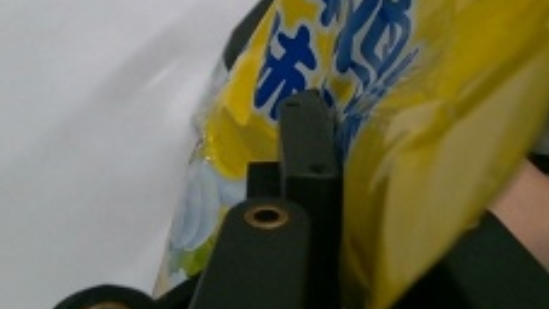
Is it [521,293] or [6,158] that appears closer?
[521,293]

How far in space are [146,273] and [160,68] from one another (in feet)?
0.445

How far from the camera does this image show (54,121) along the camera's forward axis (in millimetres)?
299

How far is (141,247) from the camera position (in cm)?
28.7

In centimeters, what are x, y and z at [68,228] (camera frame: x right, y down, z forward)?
(-10.7, 3.8, 27.6)

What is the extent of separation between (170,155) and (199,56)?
0.266 ft

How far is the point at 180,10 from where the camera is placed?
0.372 m

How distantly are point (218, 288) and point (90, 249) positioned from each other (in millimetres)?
234

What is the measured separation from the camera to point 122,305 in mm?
62

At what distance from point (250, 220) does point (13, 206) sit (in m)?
0.236

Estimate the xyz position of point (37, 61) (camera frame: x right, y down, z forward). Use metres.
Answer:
(-0.142, -0.056, 0.312)

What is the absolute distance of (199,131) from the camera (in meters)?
0.331

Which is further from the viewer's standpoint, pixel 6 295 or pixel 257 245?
pixel 6 295

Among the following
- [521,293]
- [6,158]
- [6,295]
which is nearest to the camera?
[521,293]

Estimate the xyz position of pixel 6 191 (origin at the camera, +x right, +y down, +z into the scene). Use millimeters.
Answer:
(-139, 19, 272)

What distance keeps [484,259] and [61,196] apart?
0.845 feet

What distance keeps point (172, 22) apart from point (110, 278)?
7.19 inches

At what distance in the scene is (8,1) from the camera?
0.321m

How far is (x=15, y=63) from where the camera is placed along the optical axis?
12.03 inches

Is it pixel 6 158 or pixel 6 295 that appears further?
pixel 6 158

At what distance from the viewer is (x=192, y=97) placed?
34.3cm

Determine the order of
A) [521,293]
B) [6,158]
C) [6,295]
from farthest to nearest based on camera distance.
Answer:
[6,158] → [6,295] → [521,293]

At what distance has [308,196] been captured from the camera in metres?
0.084
